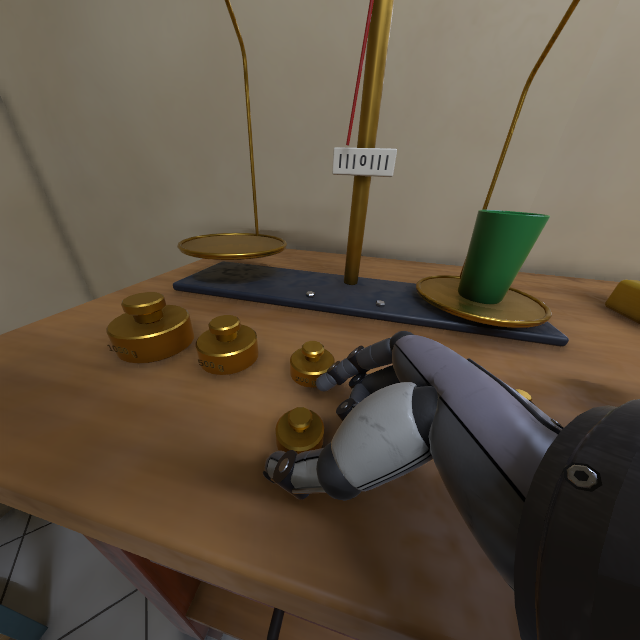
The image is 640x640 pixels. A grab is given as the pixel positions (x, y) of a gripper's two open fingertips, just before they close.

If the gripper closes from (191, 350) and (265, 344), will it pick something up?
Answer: Yes

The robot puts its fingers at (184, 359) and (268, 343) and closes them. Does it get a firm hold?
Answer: Yes

